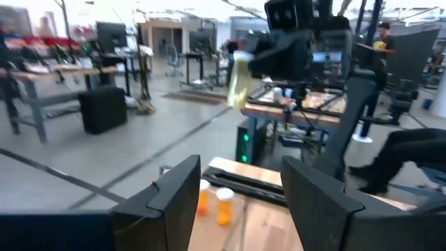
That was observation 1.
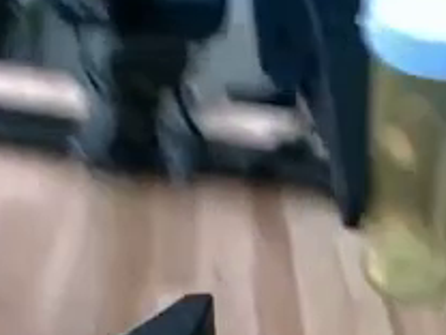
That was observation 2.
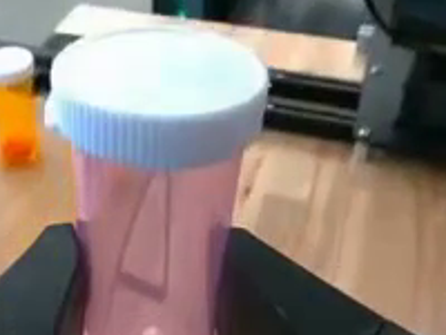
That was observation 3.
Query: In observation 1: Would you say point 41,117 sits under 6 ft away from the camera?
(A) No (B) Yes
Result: A
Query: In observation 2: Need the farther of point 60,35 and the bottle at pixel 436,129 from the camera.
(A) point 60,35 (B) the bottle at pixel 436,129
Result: A
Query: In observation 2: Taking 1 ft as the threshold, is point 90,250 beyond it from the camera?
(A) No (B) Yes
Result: B
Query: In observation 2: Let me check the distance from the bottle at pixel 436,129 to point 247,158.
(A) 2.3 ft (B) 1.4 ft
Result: A
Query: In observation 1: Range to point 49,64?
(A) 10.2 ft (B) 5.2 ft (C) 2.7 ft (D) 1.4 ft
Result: A
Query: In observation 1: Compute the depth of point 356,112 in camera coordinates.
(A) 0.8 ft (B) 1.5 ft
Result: B
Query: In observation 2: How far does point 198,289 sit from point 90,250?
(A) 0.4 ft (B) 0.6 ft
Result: A
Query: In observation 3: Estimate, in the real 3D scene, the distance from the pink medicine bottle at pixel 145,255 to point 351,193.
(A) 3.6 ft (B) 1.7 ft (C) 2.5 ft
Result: B
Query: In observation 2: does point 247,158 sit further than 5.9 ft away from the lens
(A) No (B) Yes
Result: A
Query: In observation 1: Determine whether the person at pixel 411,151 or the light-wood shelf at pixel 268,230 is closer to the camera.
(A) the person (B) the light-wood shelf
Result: B
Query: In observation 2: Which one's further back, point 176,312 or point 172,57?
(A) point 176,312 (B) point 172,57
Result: B
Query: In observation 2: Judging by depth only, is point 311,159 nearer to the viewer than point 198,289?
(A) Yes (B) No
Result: B
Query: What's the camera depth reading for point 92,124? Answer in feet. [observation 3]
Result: 0.3 ft.
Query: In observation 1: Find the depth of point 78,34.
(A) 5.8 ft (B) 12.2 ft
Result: B
